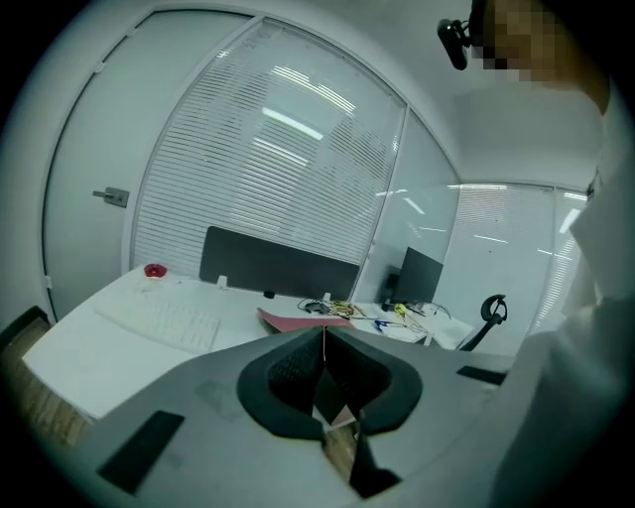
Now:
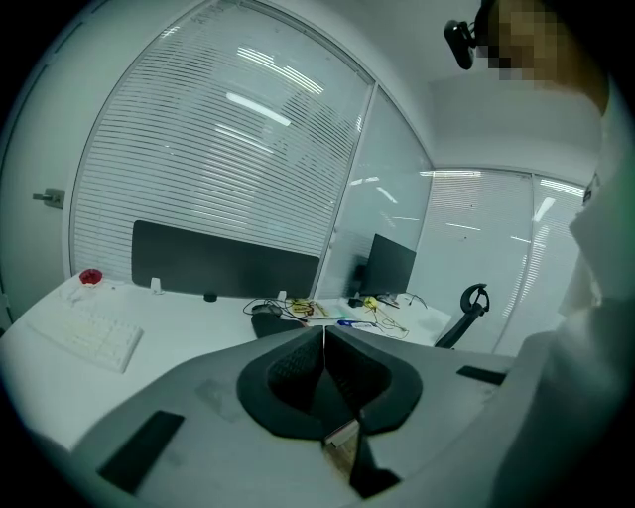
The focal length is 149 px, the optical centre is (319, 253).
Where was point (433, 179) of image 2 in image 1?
[460, 192]
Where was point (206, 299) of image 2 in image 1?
[266, 296]
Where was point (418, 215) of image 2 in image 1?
[445, 227]
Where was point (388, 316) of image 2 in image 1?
[416, 321]
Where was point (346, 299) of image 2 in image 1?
[379, 304]
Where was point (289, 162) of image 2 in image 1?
[337, 183]
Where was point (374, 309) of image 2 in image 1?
[403, 314]
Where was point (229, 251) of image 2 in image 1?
[289, 257]
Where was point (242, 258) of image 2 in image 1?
[298, 263]
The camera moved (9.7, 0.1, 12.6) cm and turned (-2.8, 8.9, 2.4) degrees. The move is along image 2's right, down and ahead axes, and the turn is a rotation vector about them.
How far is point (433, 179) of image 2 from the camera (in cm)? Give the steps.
In image 1: (460, 192)
Lens distortion: too large to triangulate
Estimated depth ≈ 141.8 cm
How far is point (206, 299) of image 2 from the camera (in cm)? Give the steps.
In image 1: (266, 296)
Lens distortion: too large to triangulate
Estimated depth ≈ 47.6 cm
